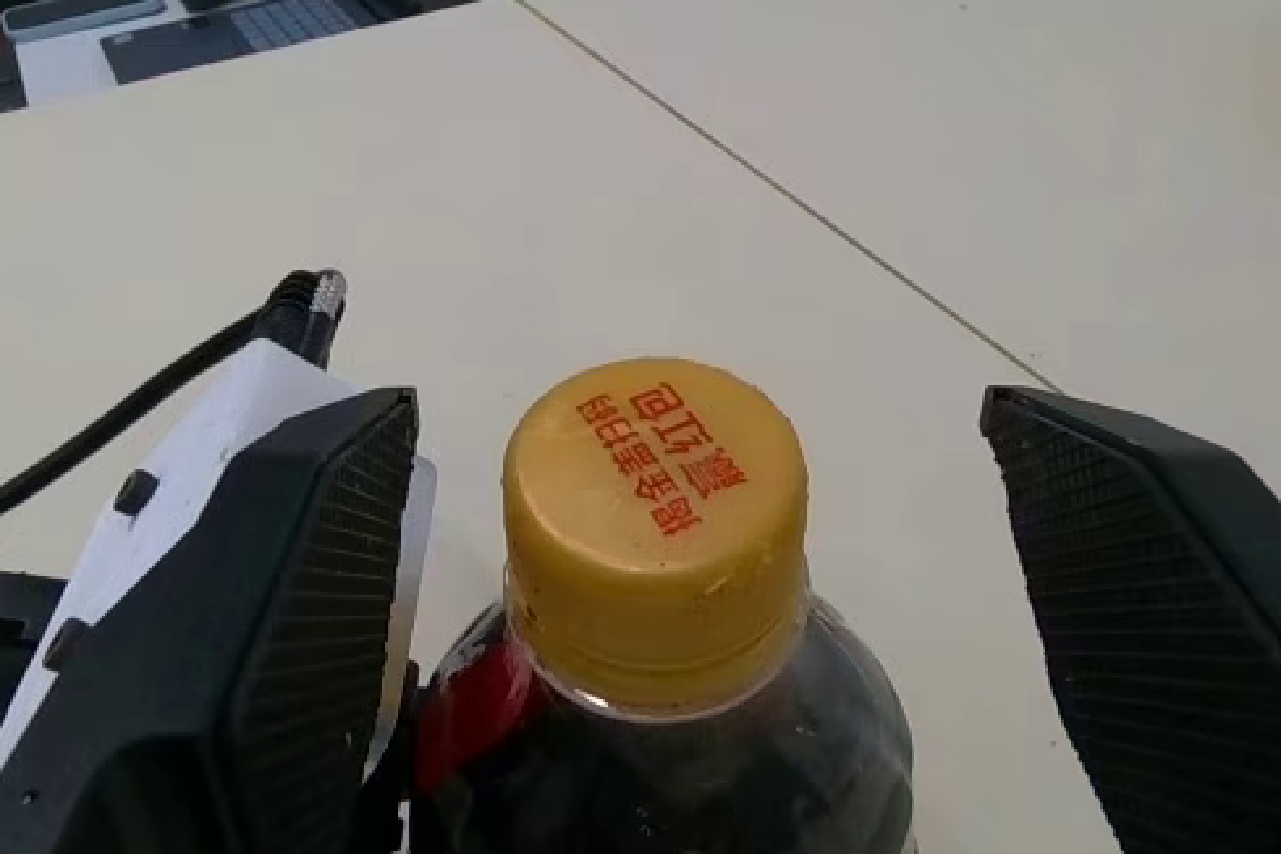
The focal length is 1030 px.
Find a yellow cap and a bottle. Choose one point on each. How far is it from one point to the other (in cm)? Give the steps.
Yellow cap: at (656, 472), depth ≈ 9.1 cm
Bottle: at (664, 742), depth ≈ 10.0 cm
Difference in the image plane ≈ 2.8 cm
Depth difference = 10.0 - 9.1 = 0.9 cm
Distance = sqrt(difference in the image plane^2 + depth difference^2) = sqrt(2.8^2 + 0.9^2) = 2.9 cm
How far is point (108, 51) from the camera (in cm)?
88.3
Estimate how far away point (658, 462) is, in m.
0.09
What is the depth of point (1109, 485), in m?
0.08
